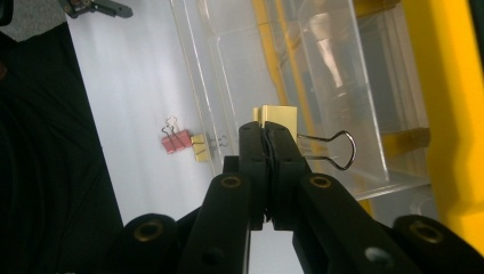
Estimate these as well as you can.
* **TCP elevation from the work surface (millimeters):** 291
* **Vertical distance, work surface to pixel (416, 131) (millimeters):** 214
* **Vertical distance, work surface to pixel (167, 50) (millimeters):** 0
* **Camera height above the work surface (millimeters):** 402
